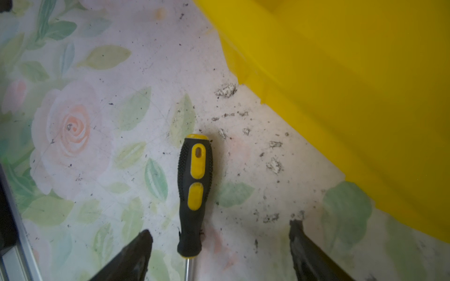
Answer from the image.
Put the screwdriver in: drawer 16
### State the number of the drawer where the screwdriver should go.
Drawer 16

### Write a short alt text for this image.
Screwdriver beside a yellow object on floral surface

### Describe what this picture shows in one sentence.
A screwdriver with a black and yellow handle lies on a floral-patterned surface scattered with small bits of debris, next to a large yellow object, with two dark gripper fingertips at the bottom edge.

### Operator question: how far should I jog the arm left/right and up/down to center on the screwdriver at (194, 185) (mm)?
left: 17, up: 15

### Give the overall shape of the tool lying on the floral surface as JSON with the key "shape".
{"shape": "long and thin"}

